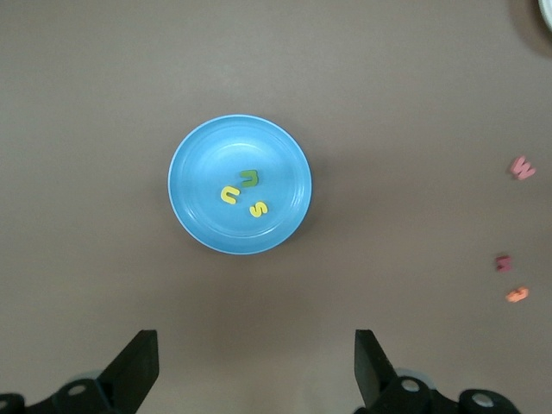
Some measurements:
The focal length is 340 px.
(1) Tell me how the hand must move, in its own frame, to be at the blue plate @ (188, 153).
Solution: You'd move 0.114 metres left, 0.114 metres up and 0.305 metres forward.
